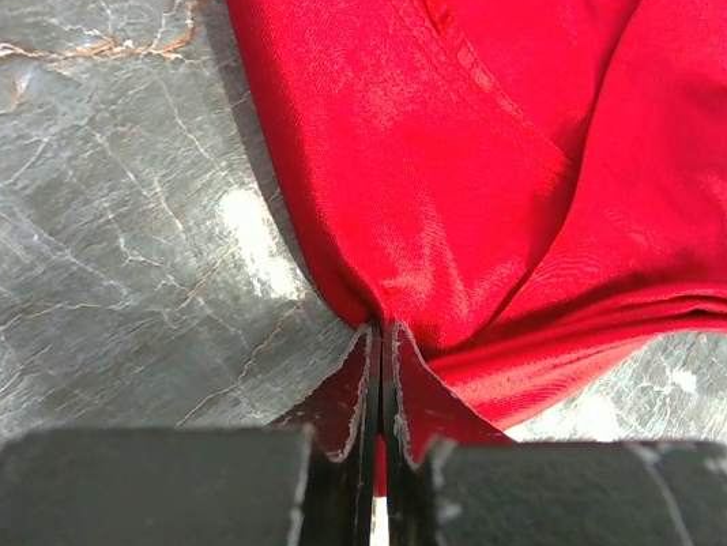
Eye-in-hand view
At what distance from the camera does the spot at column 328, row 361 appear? Depth: 5.9in.
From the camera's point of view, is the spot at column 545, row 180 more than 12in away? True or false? False.
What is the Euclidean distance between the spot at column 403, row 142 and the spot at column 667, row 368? Around 6.8in.
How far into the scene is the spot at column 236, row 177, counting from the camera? The camera is 5.1in from the spot at column 236, row 177.
